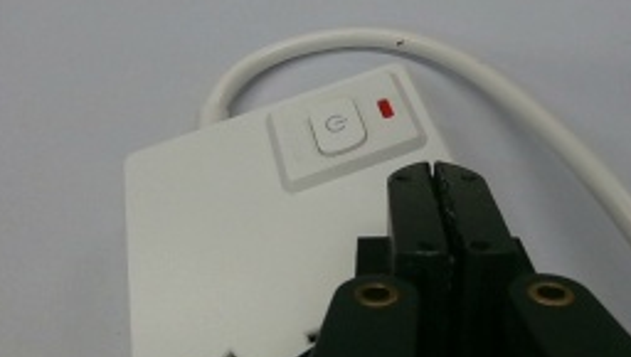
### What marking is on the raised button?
A power symbol

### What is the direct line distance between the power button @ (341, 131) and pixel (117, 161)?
approx. 9.1 cm

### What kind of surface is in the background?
A plain, light grey surface

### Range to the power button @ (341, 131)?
approx. 14.0 cm

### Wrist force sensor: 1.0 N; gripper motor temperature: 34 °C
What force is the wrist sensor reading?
The wrist force sensor reads 1.0 N.

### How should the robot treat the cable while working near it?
Avoid pulling, pinching or sharply bending the cable.

